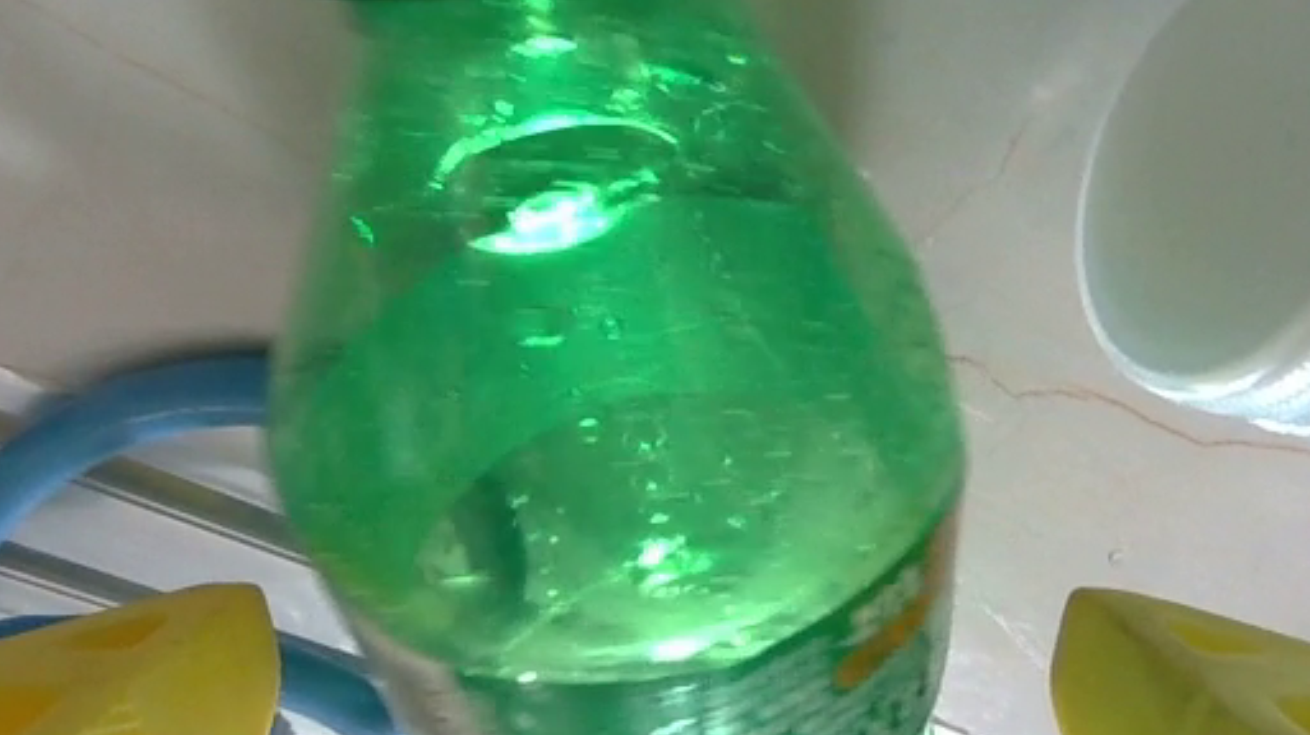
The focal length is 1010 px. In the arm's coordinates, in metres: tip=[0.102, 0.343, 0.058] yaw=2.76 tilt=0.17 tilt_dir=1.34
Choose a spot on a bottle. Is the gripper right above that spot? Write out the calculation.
Bottle: pixel (621, 458)
Spot straight below the gripper: (668, 636)
Offset right in the picture ≈ -0.004 m
Offset up in the picture ≈ 0.028 m
Picture right, in the arm's axes = (cos(yaw), sin(yaw)) = (cos(2.76), sin(2.76)) = (-0.928, 0.372)
Picture up, in the arm's axes = (-sin(yaw), cos(yaw)) = (-0.372, -0.928)
Move = offset right · picture right + offset up · picture up = -0.004 · (-0.928, 0.372) + 0.028 · (-0.372, -0.928) = (-0.007, -0.027) m
Target = tip + move = (0.102, 0.343) + (-0.007, -0.027) = (0.095, 0.316) m
Distance to move = √((-0.007)² + (-0.027)²) = 0.028 m
Lined up (within 0.02 m)? 0.028 ≥ 0.02, so no
